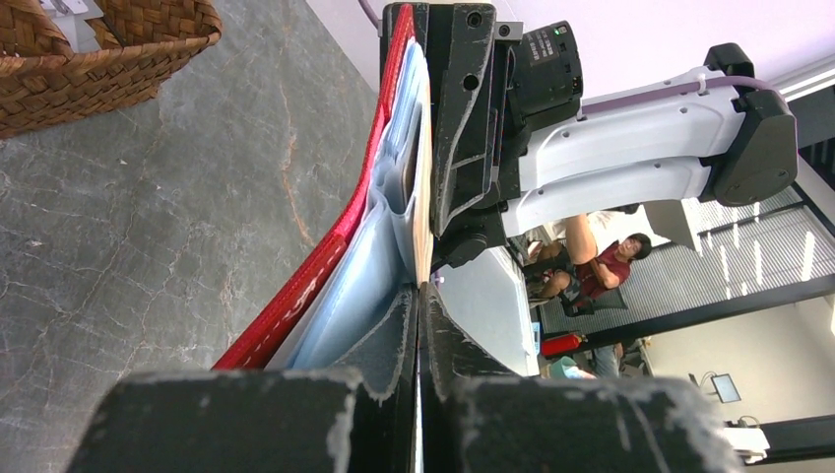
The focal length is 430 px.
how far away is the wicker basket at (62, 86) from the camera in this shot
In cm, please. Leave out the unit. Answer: 18.3
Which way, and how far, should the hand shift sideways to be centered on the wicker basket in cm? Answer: 15.5 to the left
